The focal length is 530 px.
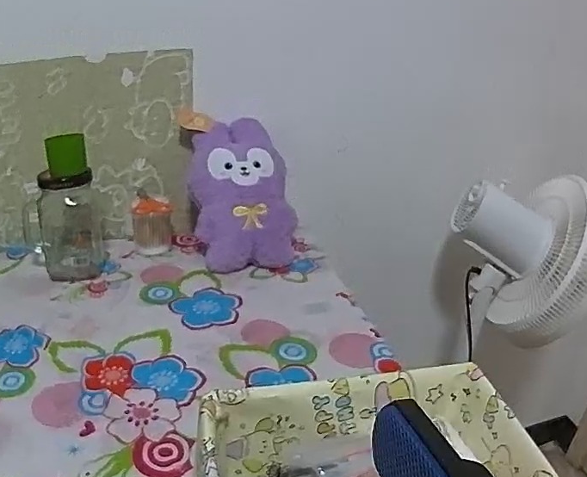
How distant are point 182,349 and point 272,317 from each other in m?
0.116

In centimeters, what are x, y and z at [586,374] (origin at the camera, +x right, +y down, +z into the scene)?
(84.6, 35.7, 129.3)

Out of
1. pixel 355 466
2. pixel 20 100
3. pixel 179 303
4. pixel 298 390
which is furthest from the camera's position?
pixel 20 100

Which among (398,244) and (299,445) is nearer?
(299,445)

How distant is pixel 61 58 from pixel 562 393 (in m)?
1.411

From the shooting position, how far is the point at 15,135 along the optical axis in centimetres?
69.6

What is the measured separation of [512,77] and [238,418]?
2.732 feet

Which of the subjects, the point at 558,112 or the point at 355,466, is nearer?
the point at 355,466

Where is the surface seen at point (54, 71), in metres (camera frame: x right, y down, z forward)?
(-0.333, -0.246, 0.682)

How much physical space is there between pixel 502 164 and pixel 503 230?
0.743 feet

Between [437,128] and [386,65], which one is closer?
[386,65]

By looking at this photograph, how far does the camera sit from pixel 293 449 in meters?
0.341

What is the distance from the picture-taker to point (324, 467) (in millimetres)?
282

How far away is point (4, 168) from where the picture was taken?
70.7 centimetres

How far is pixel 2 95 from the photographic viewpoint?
0.669 meters

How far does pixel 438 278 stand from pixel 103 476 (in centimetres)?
77.9

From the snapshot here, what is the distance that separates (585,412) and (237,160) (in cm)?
123.3

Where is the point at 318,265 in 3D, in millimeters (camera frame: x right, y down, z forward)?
(35, 37, 733)

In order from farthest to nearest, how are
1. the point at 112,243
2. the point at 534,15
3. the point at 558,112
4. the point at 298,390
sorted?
the point at 558,112
the point at 534,15
the point at 112,243
the point at 298,390

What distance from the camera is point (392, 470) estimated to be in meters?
0.109

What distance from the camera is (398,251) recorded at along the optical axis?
0.955 metres

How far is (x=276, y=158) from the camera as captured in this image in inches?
29.55

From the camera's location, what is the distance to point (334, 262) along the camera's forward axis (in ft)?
3.028
